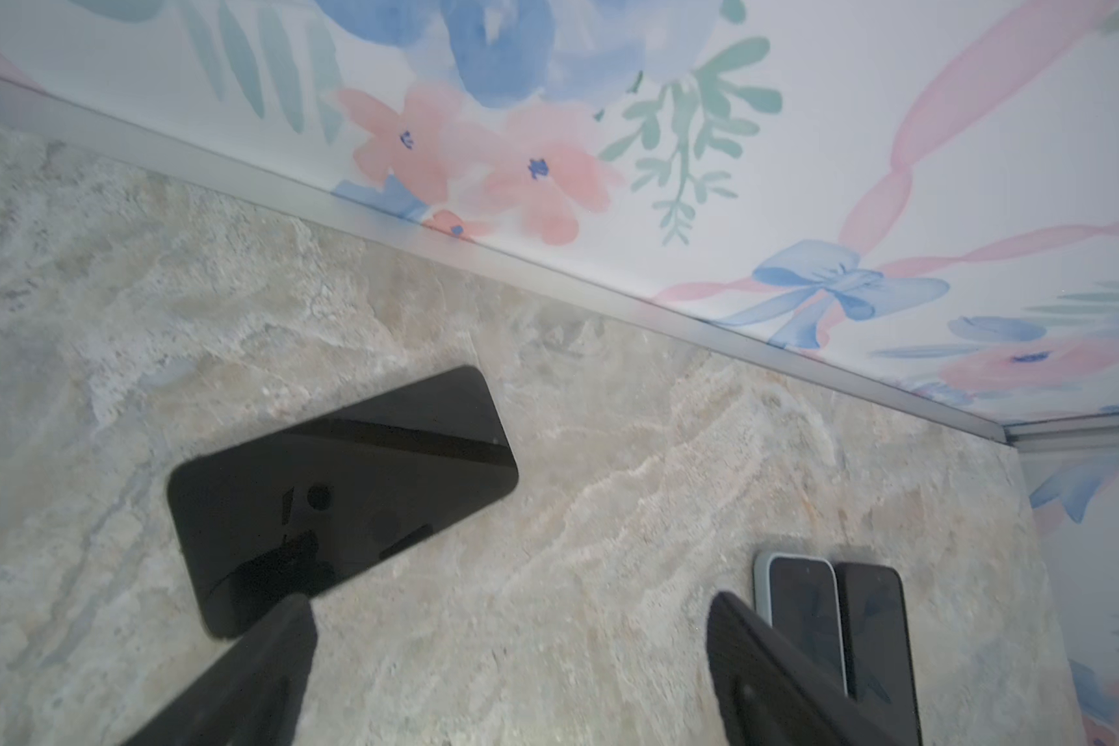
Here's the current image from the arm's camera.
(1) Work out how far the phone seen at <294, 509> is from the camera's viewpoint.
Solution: about 19.3cm
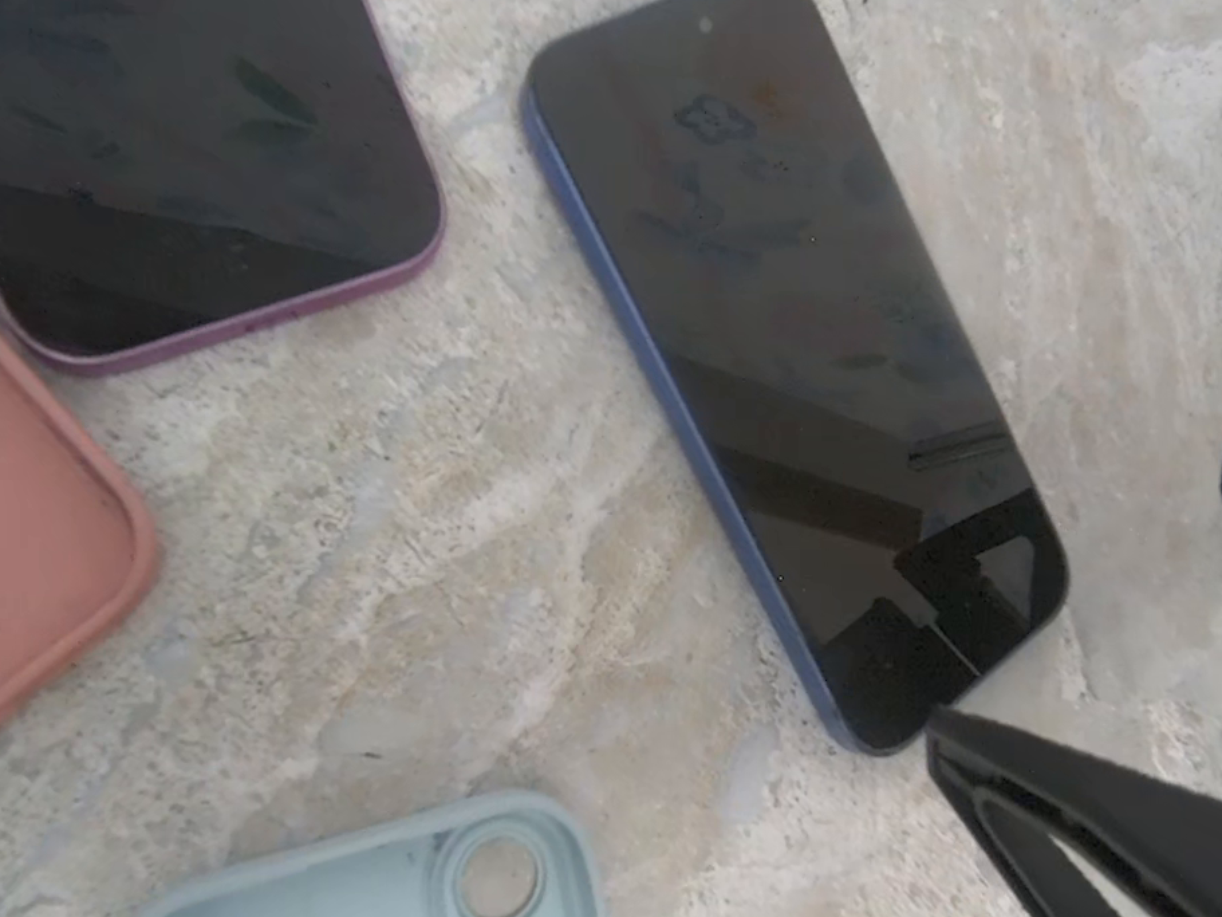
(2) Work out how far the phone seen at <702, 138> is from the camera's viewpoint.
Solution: about 17.9cm
